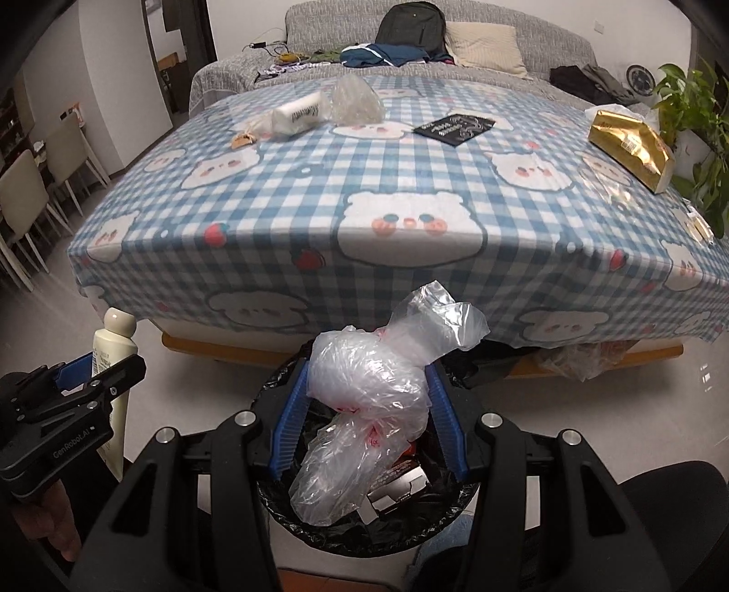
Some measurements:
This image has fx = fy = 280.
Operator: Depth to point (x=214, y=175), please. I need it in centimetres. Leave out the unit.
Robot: 25.6
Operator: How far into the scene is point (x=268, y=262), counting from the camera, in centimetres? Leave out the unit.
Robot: 21.3
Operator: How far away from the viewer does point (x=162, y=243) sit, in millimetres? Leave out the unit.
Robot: 202
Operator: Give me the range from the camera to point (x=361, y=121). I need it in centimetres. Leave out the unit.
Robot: 30.1
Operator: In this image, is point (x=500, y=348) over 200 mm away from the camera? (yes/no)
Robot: yes
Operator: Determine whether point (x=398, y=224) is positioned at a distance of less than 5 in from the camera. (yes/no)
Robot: no
